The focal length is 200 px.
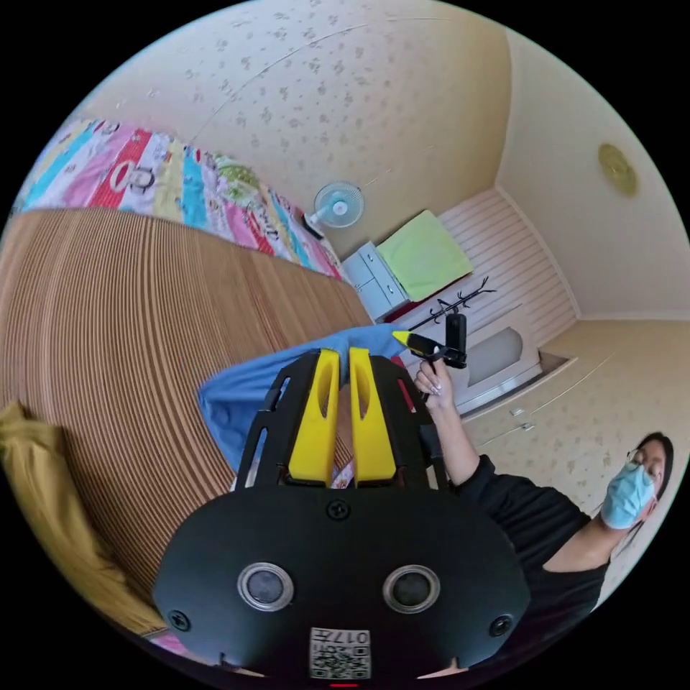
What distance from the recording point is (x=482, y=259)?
7.564 ft

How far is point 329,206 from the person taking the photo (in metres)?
1.32

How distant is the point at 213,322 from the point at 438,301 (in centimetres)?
279.6

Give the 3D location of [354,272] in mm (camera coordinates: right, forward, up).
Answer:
(70, 2633, 1085)

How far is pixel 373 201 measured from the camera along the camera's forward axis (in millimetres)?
1803

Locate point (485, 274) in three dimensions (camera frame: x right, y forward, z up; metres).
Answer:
(1.901, 2.317, 1.078)

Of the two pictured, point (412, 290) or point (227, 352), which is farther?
point (412, 290)

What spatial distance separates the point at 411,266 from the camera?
97.66 inches

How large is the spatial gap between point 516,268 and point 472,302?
878 millimetres

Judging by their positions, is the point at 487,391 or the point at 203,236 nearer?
the point at 203,236

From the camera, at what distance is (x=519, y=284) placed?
6.932ft

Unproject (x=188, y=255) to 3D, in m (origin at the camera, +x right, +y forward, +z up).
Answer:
(-0.436, 0.405, 0.262)

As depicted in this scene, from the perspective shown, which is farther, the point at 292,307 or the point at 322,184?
the point at 322,184

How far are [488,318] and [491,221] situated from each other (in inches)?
58.92

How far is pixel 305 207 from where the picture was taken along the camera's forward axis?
1.52m

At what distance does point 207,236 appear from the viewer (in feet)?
1.62

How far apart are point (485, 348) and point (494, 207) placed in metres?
2.17

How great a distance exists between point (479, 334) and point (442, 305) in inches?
26.23

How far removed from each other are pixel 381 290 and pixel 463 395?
6.368 feet

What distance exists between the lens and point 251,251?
0.67m

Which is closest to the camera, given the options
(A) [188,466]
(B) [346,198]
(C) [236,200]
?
(A) [188,466]

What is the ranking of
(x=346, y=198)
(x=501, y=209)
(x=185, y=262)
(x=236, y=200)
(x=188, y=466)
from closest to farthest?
(x=188, y=466)
(x=185, y=262)
(x=236, y=200)
(x=346, y=198)
(x=501, y=209)

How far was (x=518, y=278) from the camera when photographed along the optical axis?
2.11 meters
